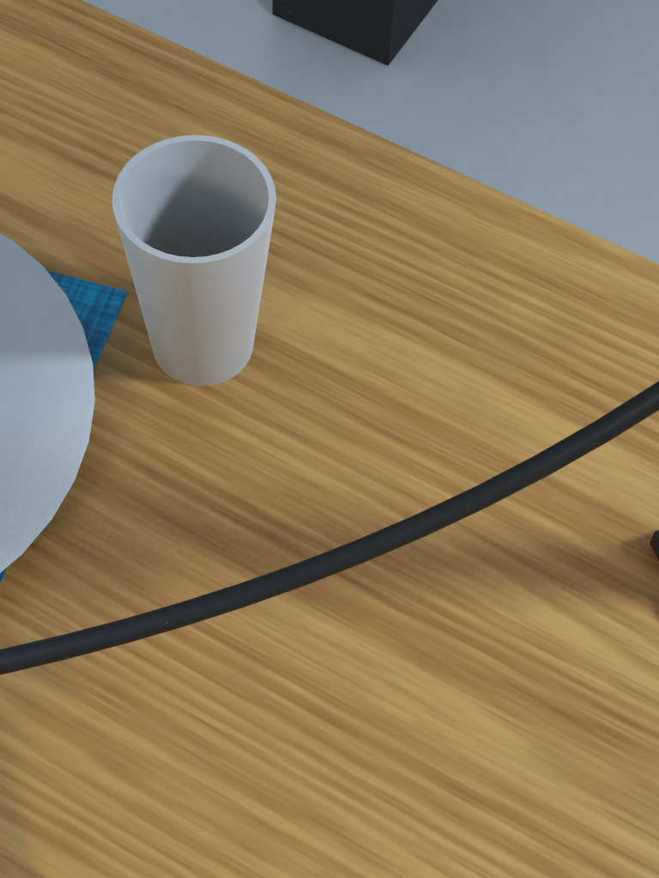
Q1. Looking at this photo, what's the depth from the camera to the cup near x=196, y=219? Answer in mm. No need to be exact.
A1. 715

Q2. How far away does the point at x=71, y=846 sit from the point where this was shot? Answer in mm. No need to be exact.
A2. 631

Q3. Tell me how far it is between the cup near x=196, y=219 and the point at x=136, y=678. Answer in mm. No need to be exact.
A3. 200

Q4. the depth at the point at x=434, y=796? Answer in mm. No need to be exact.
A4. 646

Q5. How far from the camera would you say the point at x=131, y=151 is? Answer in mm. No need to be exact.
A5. 809

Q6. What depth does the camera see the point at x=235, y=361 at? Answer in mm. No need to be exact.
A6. 731

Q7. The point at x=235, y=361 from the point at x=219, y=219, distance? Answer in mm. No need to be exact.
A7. 64

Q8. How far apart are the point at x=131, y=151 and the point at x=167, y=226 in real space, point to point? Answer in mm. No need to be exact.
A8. 112

